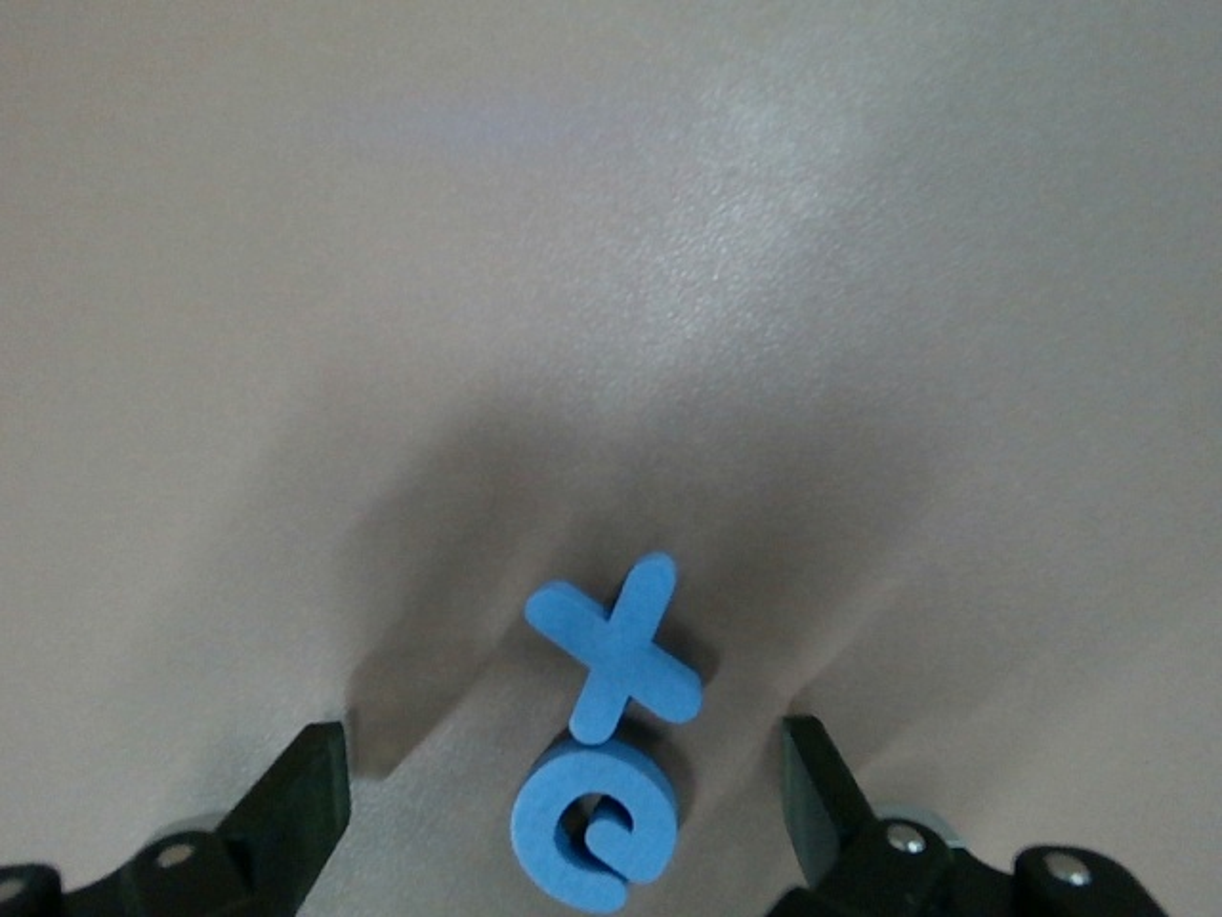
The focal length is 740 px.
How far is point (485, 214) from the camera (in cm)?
13.8
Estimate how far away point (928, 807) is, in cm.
14.5
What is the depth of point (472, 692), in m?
0.147
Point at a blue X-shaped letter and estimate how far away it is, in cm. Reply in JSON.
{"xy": [613, 644], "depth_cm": 13.8}
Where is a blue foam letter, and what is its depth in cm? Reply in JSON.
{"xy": [631, 851], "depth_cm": 14.2}
